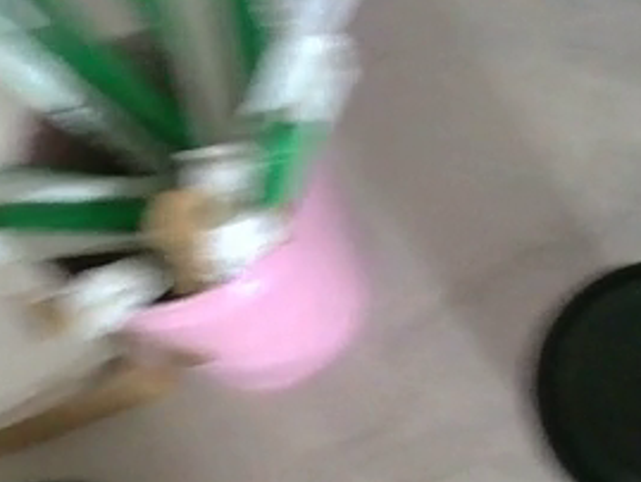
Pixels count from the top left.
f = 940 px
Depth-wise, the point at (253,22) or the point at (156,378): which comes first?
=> the point at (253,22)
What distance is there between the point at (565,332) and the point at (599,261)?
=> 0.138 meters
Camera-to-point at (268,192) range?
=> 0.260 meters
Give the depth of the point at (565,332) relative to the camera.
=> 0.312 meters
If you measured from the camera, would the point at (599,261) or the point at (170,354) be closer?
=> the point at (170,354)
